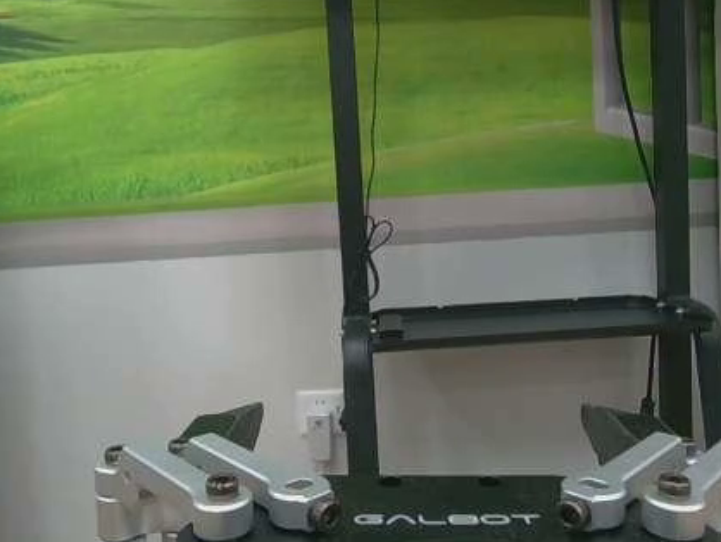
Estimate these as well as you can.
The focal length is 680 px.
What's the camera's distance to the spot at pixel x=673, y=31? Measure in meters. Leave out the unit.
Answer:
1.025
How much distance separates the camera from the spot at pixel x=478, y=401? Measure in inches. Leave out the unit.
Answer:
48.8
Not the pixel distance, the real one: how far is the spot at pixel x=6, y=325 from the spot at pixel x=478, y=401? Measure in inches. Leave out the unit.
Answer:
35.0
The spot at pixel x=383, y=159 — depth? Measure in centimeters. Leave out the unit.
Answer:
120.2
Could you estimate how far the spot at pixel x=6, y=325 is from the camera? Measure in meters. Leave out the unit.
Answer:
1.283
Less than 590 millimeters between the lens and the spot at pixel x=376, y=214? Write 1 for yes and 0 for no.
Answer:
0
